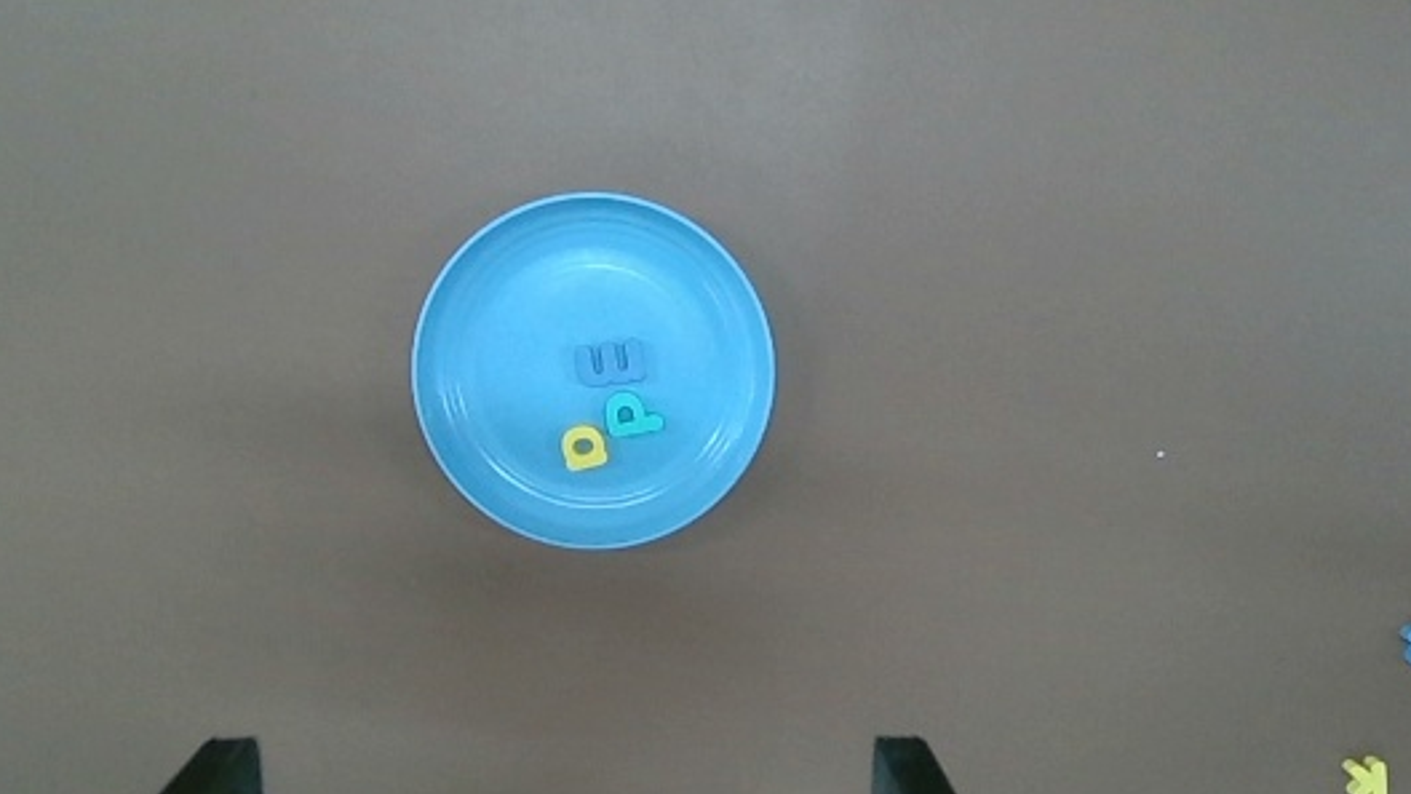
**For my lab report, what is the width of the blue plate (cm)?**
19.8

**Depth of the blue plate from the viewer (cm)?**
58.6

